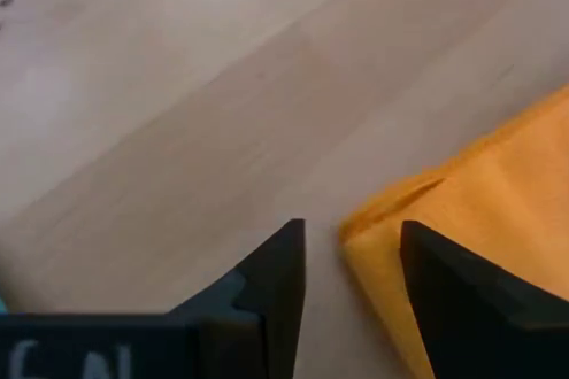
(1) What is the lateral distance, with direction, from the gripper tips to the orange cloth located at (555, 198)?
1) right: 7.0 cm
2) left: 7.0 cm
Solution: 1)
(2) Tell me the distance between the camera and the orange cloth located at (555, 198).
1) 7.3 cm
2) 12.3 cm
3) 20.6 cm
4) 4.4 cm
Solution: 2)
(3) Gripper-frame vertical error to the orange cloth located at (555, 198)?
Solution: Up: 0.7 cm.
